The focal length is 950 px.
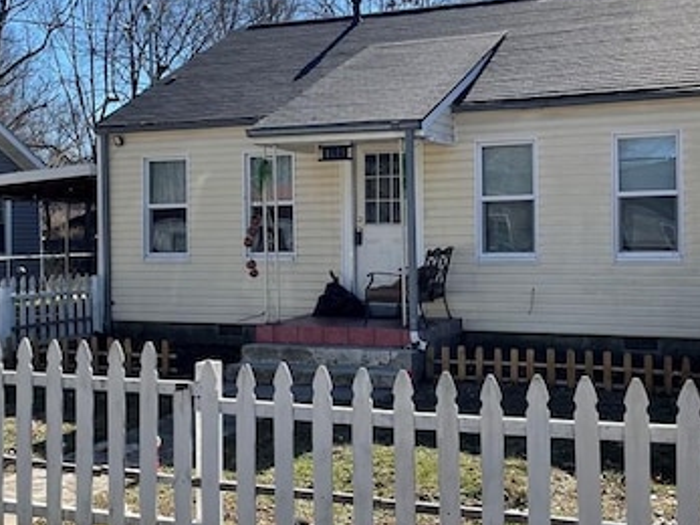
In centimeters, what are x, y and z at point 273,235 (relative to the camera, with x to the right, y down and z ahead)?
(-106, -38, 1309)

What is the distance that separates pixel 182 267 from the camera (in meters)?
13.6

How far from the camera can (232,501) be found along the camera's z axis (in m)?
6.11

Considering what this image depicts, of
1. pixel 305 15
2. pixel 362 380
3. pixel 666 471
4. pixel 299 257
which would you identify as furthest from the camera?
pixel 305 15

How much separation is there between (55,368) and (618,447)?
492 cm

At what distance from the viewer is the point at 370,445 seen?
165 inches

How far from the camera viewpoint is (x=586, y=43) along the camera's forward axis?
12.7m

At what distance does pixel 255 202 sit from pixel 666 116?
5.50m

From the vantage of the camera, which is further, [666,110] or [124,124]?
[124,124]

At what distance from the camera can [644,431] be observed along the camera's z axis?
3768mm

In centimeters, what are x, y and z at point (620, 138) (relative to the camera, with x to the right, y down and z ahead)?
(320, -147, 1121)

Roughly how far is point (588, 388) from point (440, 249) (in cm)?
814

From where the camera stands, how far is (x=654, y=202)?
441 inches

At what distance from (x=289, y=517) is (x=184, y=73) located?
38.7ft

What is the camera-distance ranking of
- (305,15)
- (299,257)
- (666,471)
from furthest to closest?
(305,15) > (299,257) > (666,471)

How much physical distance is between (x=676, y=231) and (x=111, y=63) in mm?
29267

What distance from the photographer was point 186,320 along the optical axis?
1364cm

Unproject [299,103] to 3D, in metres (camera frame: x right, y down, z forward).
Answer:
(-0.64, -2.01, 11.90)

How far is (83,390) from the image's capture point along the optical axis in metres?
4.80

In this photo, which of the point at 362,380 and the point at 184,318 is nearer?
the point at 362,380

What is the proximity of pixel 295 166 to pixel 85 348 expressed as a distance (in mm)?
8462

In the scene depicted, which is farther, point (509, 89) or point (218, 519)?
point (509, 89)

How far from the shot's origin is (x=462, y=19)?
592 inches
